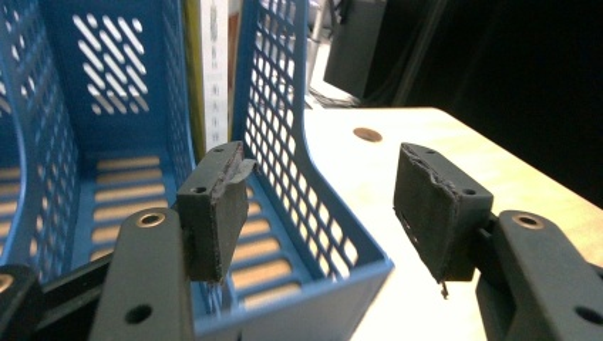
<question>Pixel <239, 95> — depth?
A) 0.161 m
B) 0.340 m</question>
<answer>B)</answer>
<question>I need to know: is pixel <390, 60> nearer the camera than pixel <115, 90> is?
A) Yes
B) No</question>
<answer>B)</answer>
<question>Depth of pixel <83, 209> from the viewer?
A) 0.368 m
B) 0.259 m</question>
<answer>B)</answer>
<question>Kindly provide the distance between pixel <83, 209> and pixel <239, 95>.
A) 0.041 m
B) 0.183 m
C) 0.087 m
D) 0.386 m</question>
<answer>B)</answer>
<question>How do pixel <532, 122> and pixel <448, 107> compare, which is closer to the camera?
A) pixel <532, 122>
B) pixel <448, 107></question>
<answer>A)</answer>
<question>What's the depth to pixel <64, 142>?
A) 0.244 m
B) 0.132 m
C) 0.451 m</question>
<answer>A)</answer>
